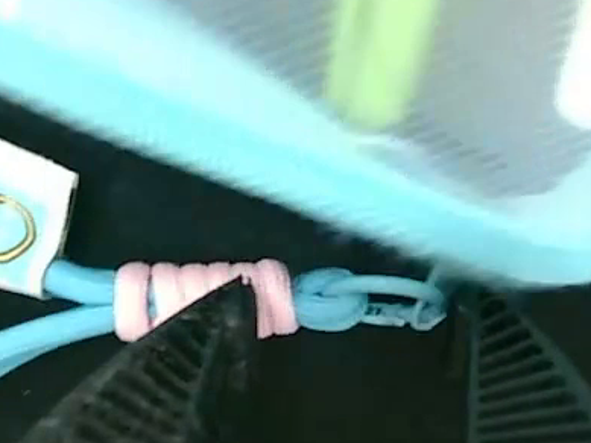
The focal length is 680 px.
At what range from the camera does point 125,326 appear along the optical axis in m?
0.124

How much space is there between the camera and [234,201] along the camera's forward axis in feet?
0.415

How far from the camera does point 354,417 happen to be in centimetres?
13.7

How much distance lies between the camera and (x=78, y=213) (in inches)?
5.10

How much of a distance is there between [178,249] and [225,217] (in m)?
0.011

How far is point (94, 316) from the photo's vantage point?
0.126 m

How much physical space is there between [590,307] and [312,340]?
0.170ft

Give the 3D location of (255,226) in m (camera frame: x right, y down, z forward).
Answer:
(-0.007, 0.001, 0.128)

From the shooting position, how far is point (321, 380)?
0.439 ft

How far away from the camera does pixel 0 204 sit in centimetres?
12.1

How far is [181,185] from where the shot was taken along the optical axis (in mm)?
126

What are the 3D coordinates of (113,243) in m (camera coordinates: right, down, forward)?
(-0.034, 0.004, 0.132)

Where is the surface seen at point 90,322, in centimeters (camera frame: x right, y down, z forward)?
(-3.7, 1.8, 12.5)

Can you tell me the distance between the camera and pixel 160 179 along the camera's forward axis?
0.413 ft
